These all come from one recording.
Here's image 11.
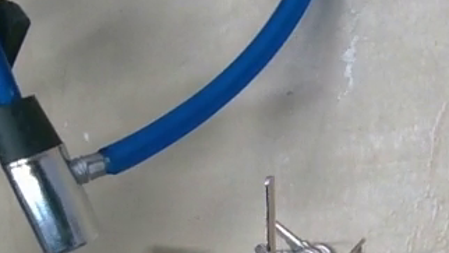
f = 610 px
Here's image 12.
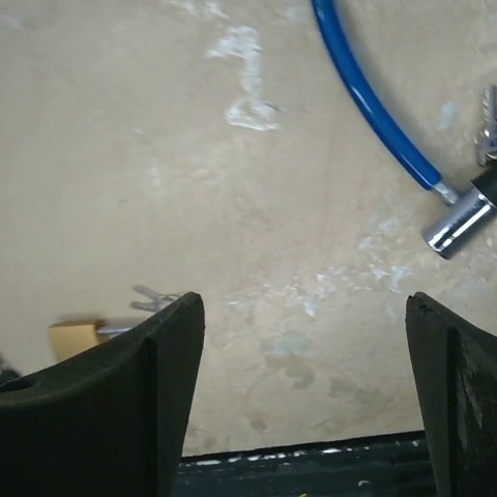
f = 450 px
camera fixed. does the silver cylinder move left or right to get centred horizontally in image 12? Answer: left
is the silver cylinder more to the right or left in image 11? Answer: left
